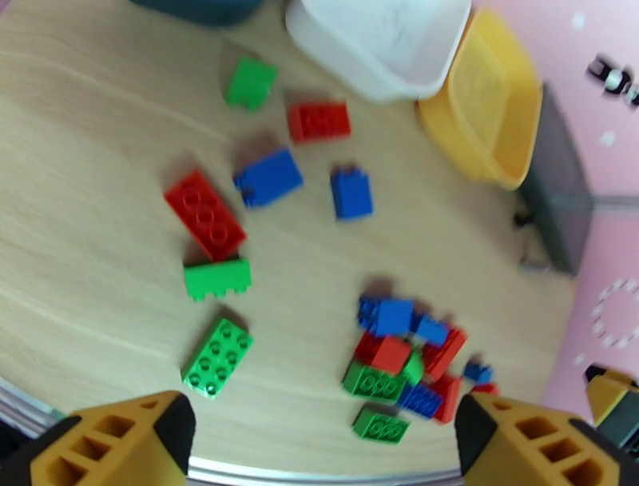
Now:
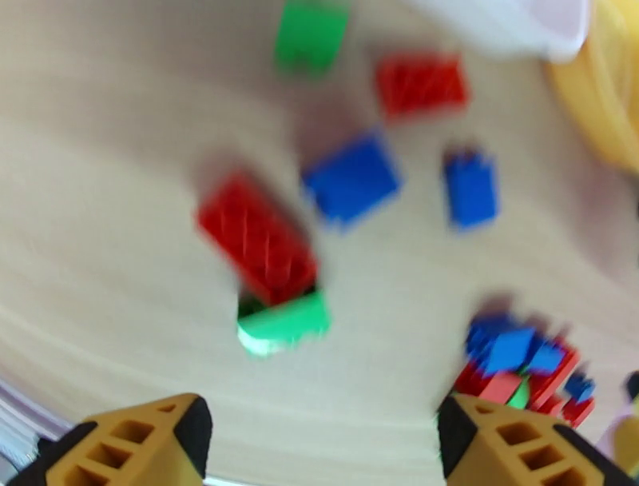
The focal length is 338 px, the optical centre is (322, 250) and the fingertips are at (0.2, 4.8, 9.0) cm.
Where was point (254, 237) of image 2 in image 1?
[203, 213]
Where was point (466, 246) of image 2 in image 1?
[351, 237]
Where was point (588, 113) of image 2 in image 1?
[447, 136]
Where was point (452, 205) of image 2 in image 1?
[338, 204]
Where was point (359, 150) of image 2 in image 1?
[276, 157]
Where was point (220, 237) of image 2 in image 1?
[180, 211]
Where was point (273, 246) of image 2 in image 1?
[215, 220]
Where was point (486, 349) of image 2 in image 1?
[373, 315]
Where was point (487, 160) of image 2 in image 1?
[363, 174]
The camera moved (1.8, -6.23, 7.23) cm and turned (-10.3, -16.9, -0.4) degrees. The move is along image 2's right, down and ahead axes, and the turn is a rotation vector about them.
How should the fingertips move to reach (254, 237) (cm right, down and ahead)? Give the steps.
Match in image 1: (203, 213)
Lens distortion: small
With the camera's turn undone = (203, 213) rotated by (10.3, 16.9, 0.4) degrees = (306, 153)
Shift in y = 153 - 237 = -84 px
Pixels from centre = 153 - 250 = -97 px
Depth = (focal length · move down - pixels from centre · move ahead) / shift = (338 · (-6.23) - (-97) · 7.23) / (-84) = (-2105.74 - (-701.31)) / (-84) = -1404.43 / (-84) = 16.7 cm
Right of the camera = (x - centre x) · depth / focal length = (254 - 322) · 16.7 / 338 = -3.4 cm
Down from the camera = (y - centre y) · depth / focal length = (237 - 250) · 16.7 / 338 = -0.6 cm
From the fingertips = (right, down, depth) - fingertips = (-3.4, -0.6, 16.7) - (0.2, 4.8, 9.0) = (-3.6, -5.4, 7.7) cm
Between the fingers? no
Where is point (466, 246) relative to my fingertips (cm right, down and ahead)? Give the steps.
Match in image 1: (351, 237)
Lens distortion: small
With the camera's turn undone = (351, 237) rotated by (10.3, 16.9, 0.4) degrees = (460, 172)
Shift in y = 172 - 246 = -74 px
Pixels from centre = 172 - 250 = -78 px
Depth = (focal length · move down - pixels from centre · move ahead) / shift = (338 · (-6.23) - (-78) · 7.23) / (-74) = (-2105.74 - (-563.94)) / (-74) = -1541.8 / (-74) = 20.8 cm
Right of the camera ≈ 9.6 cm
Down from the camera ≈ -0.2 cm
From the fingertips = (right, down, depth) - fingertips = (9.6, -0.2, 20.8) - (0.2, 4.8, 9.0) = (9.4, -5.0, 11.8) cm
Between the fingers? no
